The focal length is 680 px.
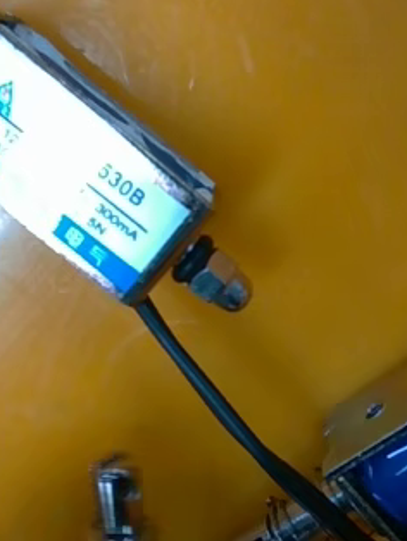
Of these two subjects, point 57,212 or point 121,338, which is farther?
point 121,338

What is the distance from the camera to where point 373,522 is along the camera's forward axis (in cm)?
7.9

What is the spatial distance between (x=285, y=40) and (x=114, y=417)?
0.051 m

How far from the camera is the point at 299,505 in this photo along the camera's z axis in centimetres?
8.2

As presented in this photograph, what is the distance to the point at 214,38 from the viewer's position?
3.01 inches

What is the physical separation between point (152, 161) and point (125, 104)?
0.017m

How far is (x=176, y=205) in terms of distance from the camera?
66 mm

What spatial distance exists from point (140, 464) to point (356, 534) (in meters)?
0.030

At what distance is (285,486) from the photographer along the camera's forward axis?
3.21 inches

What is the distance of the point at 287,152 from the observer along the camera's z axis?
0.079m

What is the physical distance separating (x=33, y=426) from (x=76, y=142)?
44 mm

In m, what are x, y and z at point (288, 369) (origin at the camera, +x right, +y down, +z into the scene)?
(0.011, 0.013, 0.086)

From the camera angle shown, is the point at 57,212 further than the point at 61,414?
No

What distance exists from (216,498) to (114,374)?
0.023 meters

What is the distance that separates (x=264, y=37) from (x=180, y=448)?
52 mm

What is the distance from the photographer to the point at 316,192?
0.080 meters

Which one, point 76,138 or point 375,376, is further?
point 375,376

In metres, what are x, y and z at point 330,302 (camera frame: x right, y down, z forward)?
(0.015, 0.004, 0.083)

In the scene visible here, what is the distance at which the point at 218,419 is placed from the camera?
0.270 feet

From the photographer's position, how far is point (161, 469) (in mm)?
91

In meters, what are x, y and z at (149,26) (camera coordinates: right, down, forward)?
(-0.006, -0.027, 0.076)
